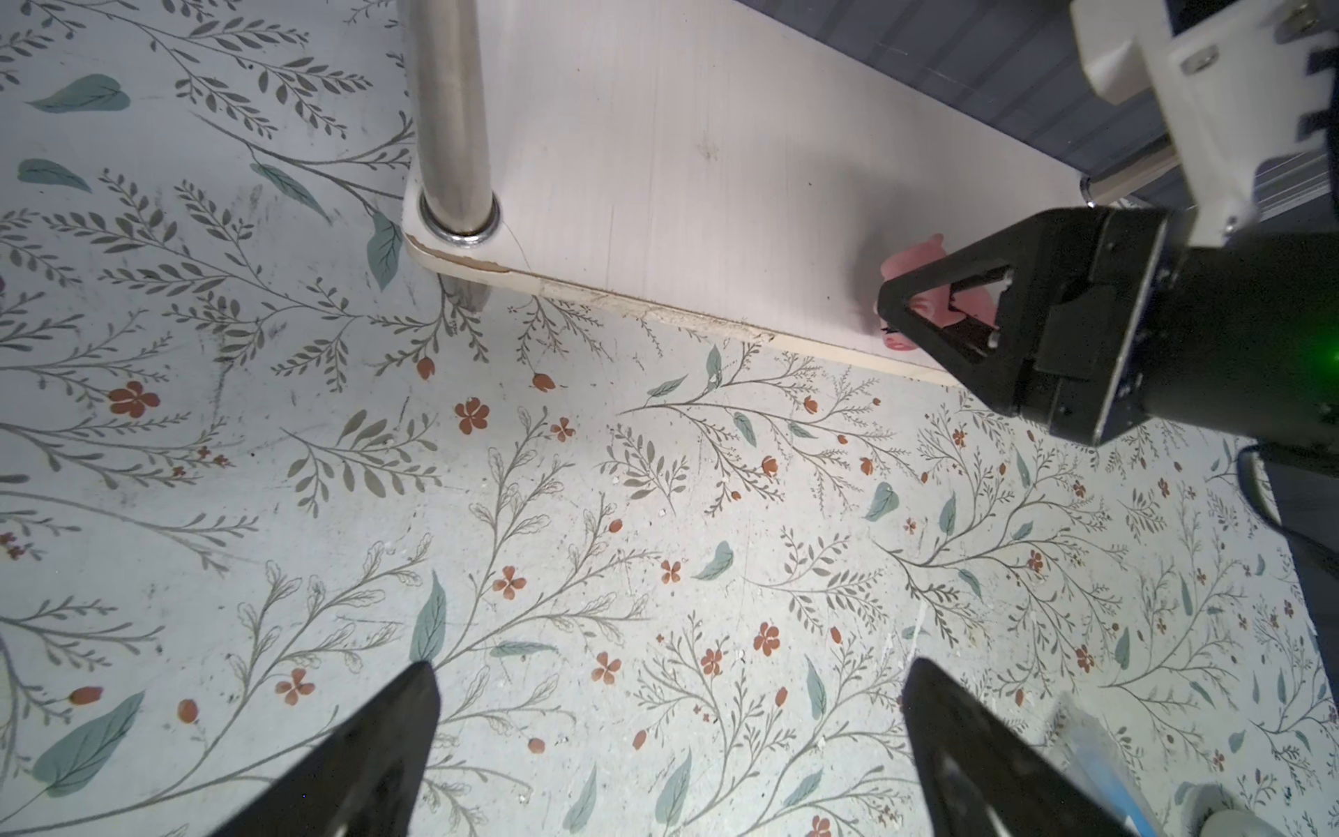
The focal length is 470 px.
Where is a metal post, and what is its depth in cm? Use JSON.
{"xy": [443, 65], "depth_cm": 12.0}
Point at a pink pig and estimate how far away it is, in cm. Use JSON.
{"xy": [973, 303], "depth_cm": 22.8}
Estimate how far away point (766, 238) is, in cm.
24.7
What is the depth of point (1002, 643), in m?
0.329
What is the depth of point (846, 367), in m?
0.335
